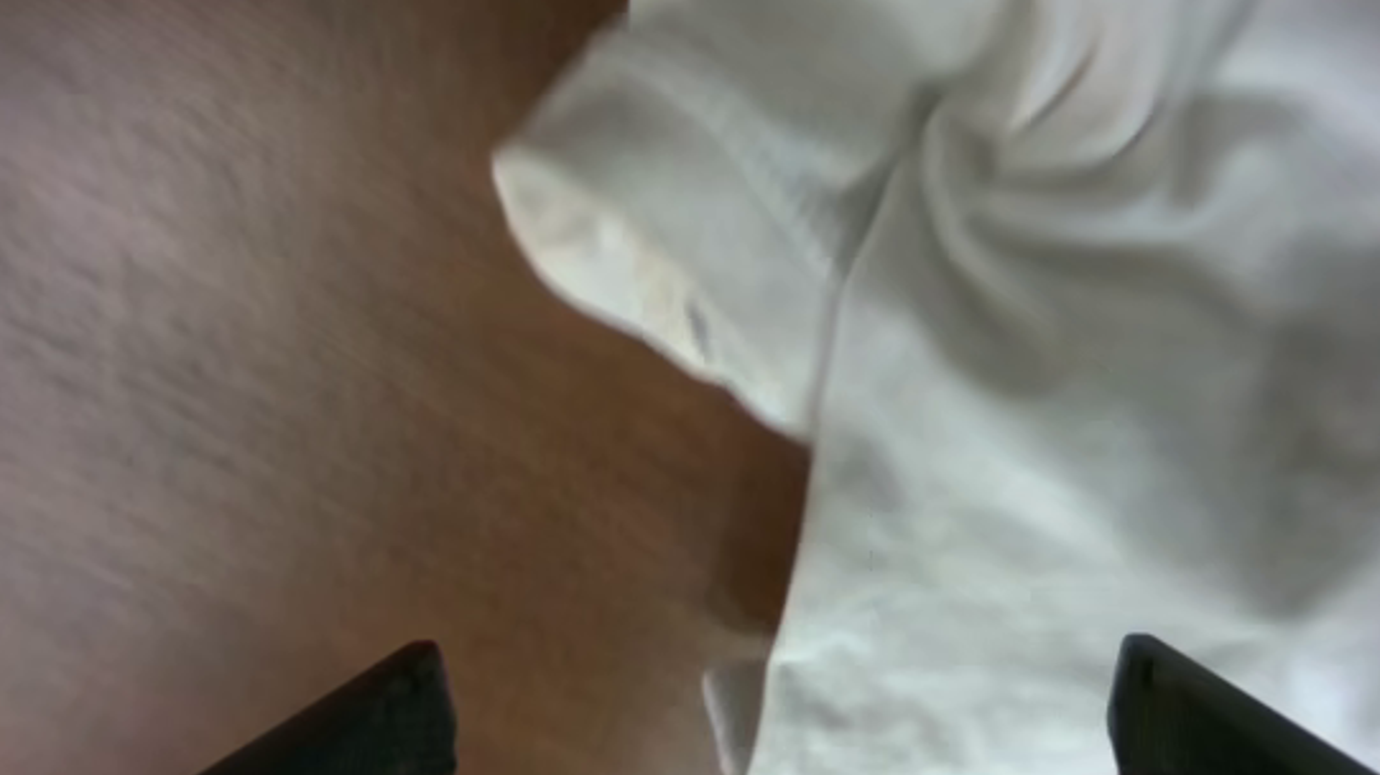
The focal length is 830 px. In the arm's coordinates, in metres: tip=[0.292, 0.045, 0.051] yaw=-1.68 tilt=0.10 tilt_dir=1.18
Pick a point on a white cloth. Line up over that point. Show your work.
White cloth: at (1100, 212)
Spot straight below the gripper: (815, 439)
Gap right in the image ≈ 0.044 m
Gap up in the image ≈ 0.043 m
Image right, in the arm's axes = (cos(yaw), sin(yaw)) = (cos(-1.68), sin(-1.68)) = (-0.109, -0.994)
Image up, in the arm's axes = (-sin(yaw), cos(yaw)) = (0.994, -0.109)
Move = gap right × image right + gap up × image up = 0.044 × (-0.109, -0.994) + 0.043 × (0.994, -0.109) = (0.038, -0.048) m
Target = tip + move = (0.292, 0.045) + (0.038, -0.048) = (0.330, -0.003) m
Length of the move = √(0.038² + (-0.048)²) = 0.061 m
Already lined up (within 0.02 m)? 0.061 ≥ 0.02, so no
